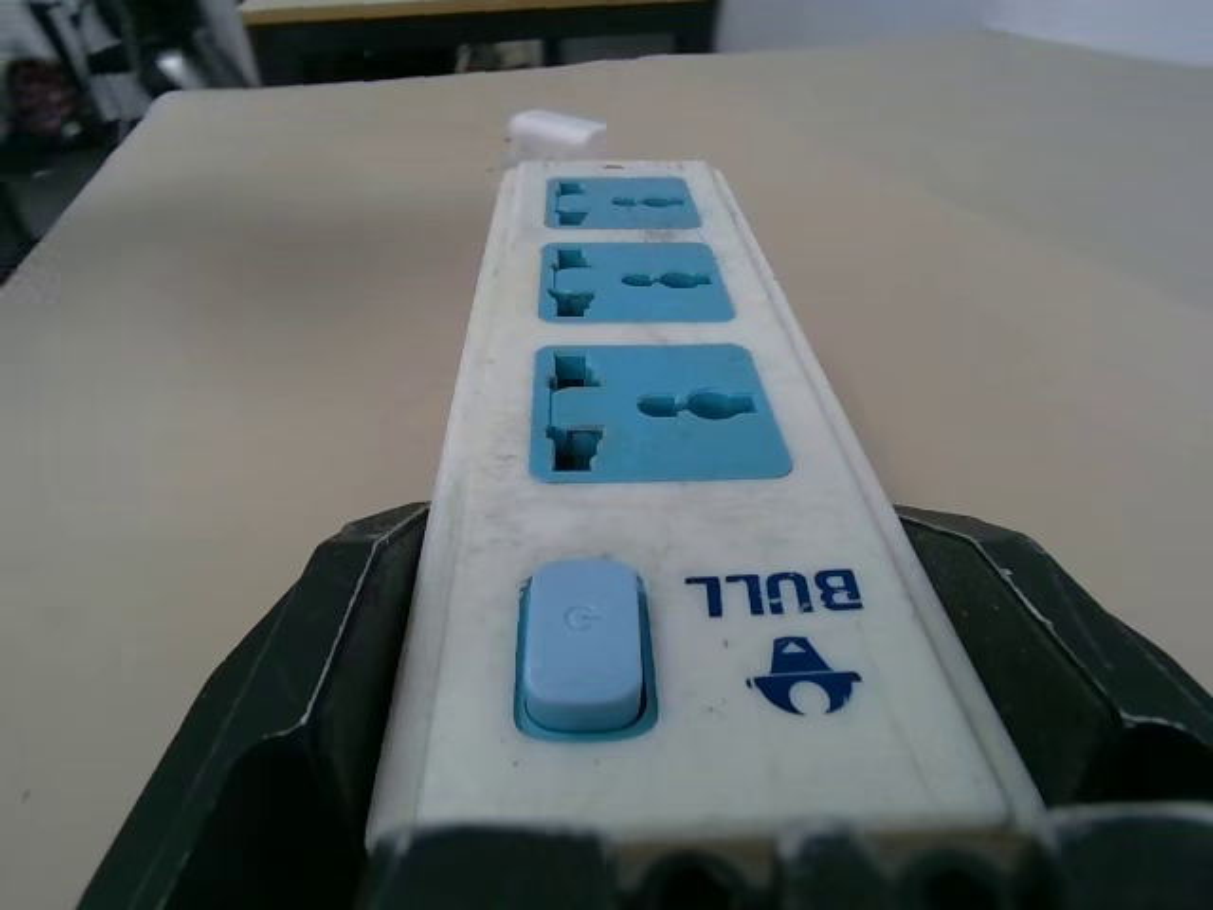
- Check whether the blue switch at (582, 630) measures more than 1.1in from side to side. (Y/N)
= N.
